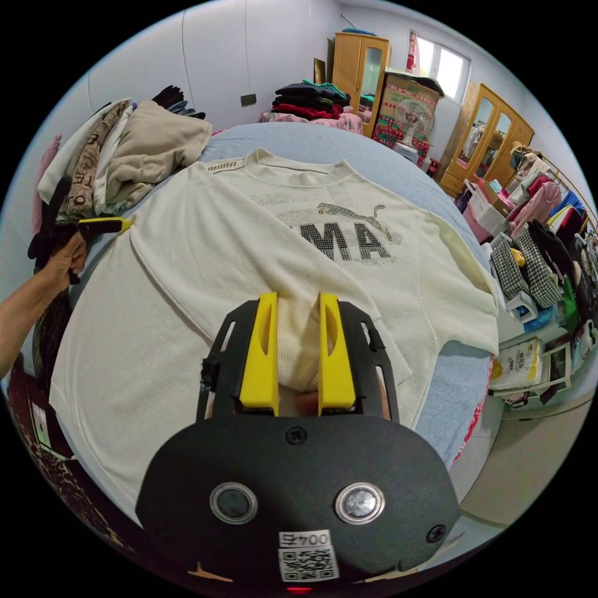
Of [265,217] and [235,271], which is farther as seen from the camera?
[265,217]

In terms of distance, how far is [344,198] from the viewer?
25.8cm

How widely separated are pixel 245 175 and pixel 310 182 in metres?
0.137

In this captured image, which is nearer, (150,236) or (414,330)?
(414,330)

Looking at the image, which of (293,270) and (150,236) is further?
(150,236)

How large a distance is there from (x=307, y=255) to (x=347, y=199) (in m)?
0.153

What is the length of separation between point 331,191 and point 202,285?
25.5 cm

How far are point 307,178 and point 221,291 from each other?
255mm

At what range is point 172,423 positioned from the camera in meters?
0.128

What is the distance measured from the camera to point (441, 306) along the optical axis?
17.5 centimetres

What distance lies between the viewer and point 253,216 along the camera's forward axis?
0.756 feet

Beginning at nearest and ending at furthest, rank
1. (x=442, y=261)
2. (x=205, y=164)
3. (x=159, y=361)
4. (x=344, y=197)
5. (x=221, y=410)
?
(x=221, y=410) → (x=159, y=361) → (x=442, y=261) → (x=344, y=197) → (x=205, y=164)

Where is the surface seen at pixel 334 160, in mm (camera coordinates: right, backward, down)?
(84, -329, -341)

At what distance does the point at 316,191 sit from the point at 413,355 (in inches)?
11.22

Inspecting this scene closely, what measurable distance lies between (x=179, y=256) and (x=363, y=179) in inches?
13.89

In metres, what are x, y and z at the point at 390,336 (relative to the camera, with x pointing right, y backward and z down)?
(0.094, -0.162, 0.034)

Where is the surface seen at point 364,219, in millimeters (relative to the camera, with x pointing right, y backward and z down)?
(99, -235, -127)

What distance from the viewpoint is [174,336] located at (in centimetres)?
16.5

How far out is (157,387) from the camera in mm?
142

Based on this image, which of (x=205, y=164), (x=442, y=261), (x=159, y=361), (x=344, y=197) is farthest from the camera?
(x=205, y=164)

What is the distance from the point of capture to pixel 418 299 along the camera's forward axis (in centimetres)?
17.9

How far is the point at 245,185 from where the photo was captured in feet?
0.898

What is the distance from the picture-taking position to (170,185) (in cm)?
27.2
